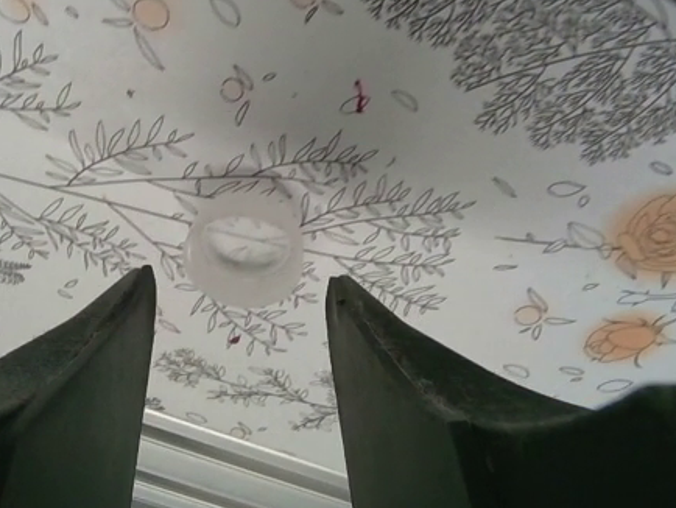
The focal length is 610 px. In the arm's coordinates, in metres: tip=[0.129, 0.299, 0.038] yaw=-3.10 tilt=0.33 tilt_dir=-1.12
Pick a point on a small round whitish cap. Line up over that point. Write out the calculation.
Small round whitish cap: pixel (246, 242)
Spot straight below the gripper: (255, 221)
Error right in the image ≈ -0.002 m
Error up in the image ≈ -0.008 m
Image right, in the arm's axes = (cos(yaw), sin(yaw)) = (cos(-3.10), sin(-3.10)) = (-0.999, -0.042)
Image up, in the arm's axes = (-sin(yaw), cos(yaw)) = (0.042, -0.999)
Move = error right × image right + error up × image up = -0.002 × (-0.999, -0.042) + (-0.008) × (0.042, -0.999) = (0.002, 0.008) m
New position = tip + move = (0.129, 0.299) + (0.002, 0.008) = (0.131, 0.307) m
Distance to move = √(0.002² + 0.008²) = 0.008 m
Already lined up (within 0.02 m)? 0.008 < 0.02, so yes
